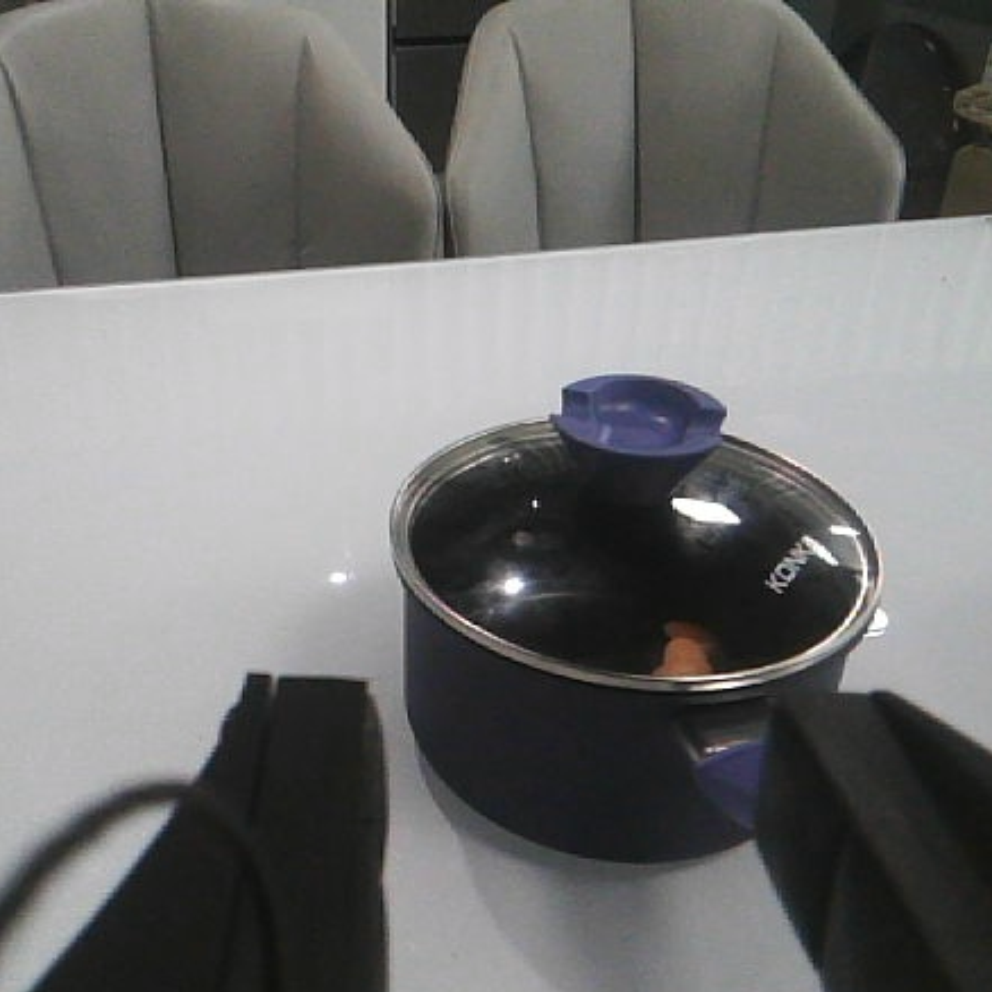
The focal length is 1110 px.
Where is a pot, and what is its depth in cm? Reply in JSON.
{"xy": [560, 700], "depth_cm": 33.7}
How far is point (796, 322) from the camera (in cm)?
79.9
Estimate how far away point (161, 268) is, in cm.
115.1
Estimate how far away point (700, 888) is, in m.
0.376
